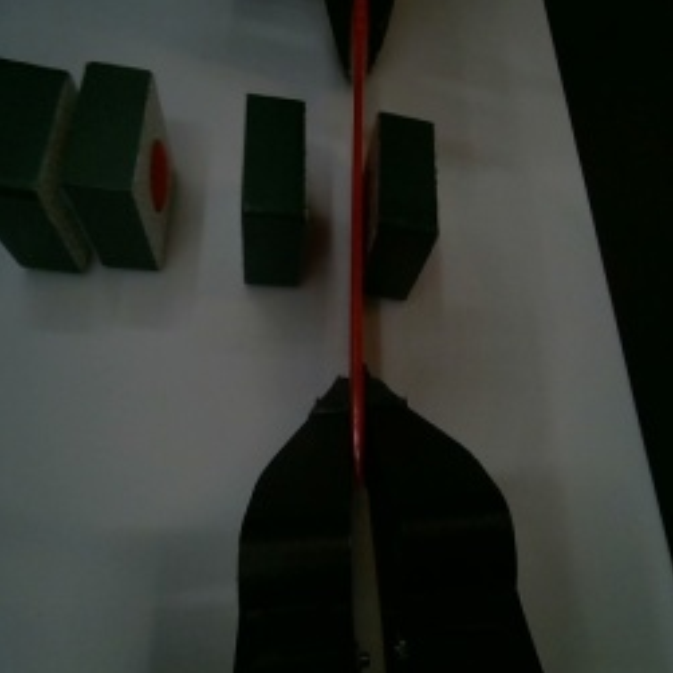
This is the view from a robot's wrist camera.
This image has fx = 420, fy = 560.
the end block @ (400, 205) camera distance (centimeters) = 11.0
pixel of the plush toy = plush toy not visible
sensor-to-spot at (108, 408) distance (centimeters) = 11.9
further back: the spot at (408, 333) or the spot at (462, 167) = spot at (462, 167)
